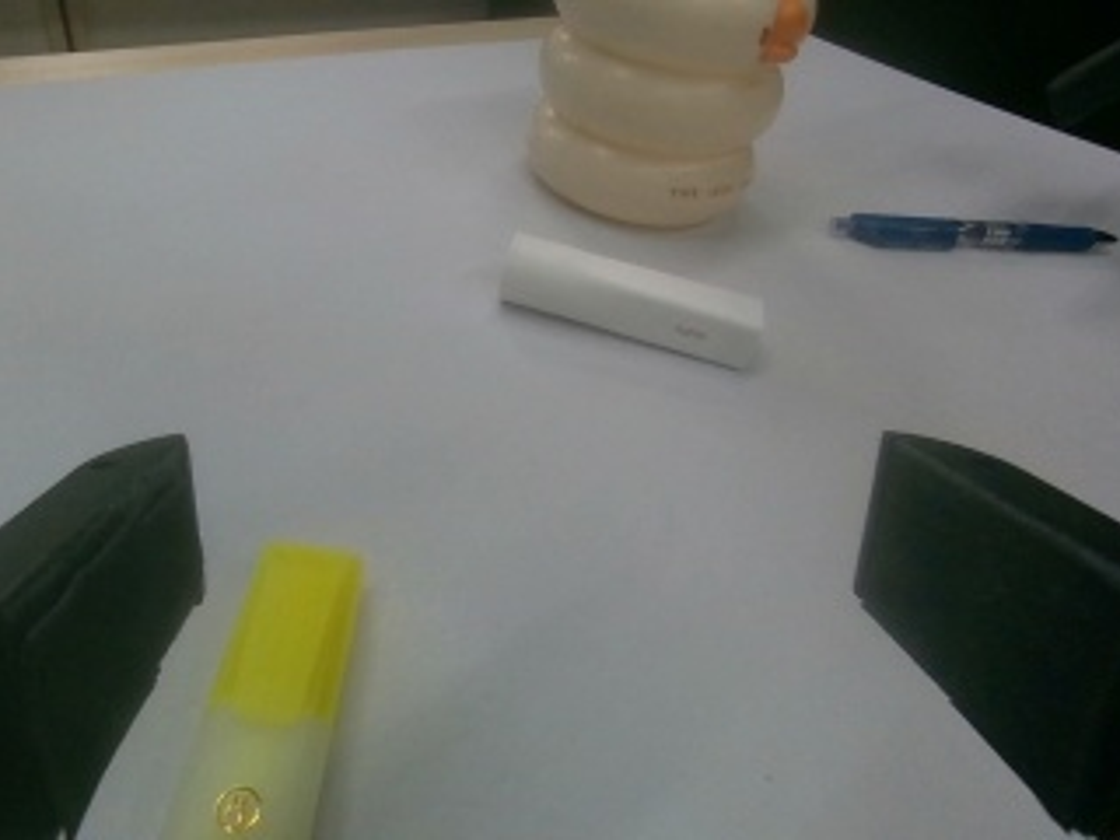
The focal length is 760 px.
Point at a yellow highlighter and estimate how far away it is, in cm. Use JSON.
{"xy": [267, 698], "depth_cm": 14.2}
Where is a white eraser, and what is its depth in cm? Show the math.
Position in the image: (631, 302)
Opposite edges: (505, 266), (761, 339)
Apparent span = sqrt((761 - 505)^2 + (339 - 266)^2) = 266 px
Physical span: about 8.8 cm
Distance from the camera = focal length * physical span / apparent span = 760 * 8.8 / 266 = 25.1 cm
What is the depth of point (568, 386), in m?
0.244
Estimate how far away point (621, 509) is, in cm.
20.7
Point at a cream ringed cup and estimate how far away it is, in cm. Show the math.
Position in the image: (659, 106)
Opposite edges: (537, 113), (775, 113)
Apparent span = 775 - 537 = 238 px
Physical span: about 9.7 cm
Distance from the camera = focal length * physical span / apparent span = 760 * 9.7 / 238 = 31.0 cm
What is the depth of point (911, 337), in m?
0.291
